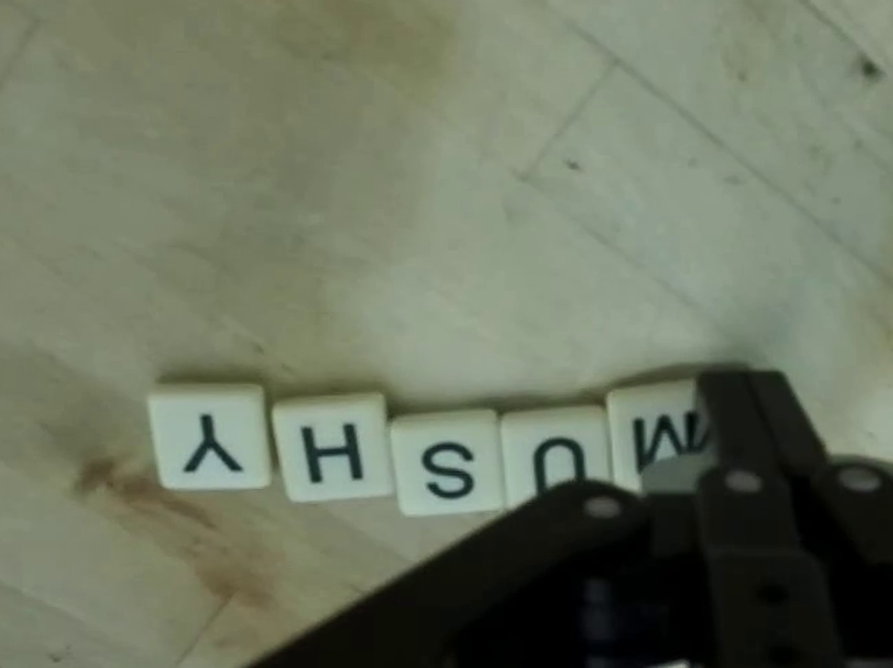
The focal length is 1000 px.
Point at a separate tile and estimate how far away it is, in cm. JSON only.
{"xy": [551, 437], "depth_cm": 17.1}
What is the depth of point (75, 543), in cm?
17.9
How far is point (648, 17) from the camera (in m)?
0.148
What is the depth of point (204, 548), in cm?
18.2
